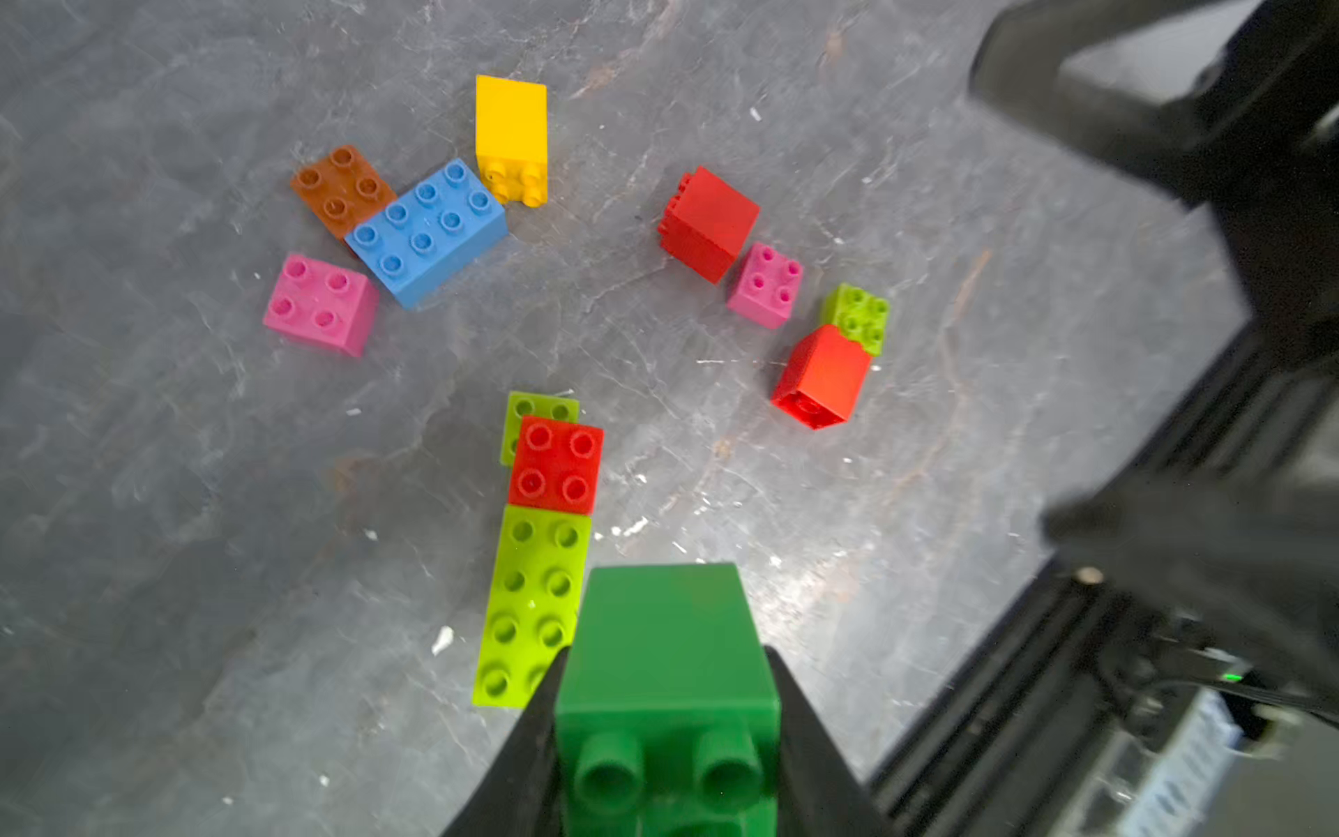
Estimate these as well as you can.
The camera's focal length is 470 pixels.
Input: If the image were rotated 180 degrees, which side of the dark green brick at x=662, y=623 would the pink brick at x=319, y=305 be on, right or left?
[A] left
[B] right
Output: [B]
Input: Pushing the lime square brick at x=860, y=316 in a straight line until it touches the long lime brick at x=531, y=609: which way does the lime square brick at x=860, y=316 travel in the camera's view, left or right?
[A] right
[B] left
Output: [B]
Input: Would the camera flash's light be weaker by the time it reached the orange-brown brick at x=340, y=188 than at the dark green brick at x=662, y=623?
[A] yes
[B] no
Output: [A]
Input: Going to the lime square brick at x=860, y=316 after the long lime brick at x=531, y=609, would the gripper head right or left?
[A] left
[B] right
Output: [B]
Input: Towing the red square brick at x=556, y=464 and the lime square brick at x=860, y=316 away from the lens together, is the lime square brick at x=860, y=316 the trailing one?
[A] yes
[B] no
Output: [B]
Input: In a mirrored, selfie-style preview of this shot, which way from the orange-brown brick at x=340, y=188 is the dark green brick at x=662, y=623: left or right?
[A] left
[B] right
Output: [A]
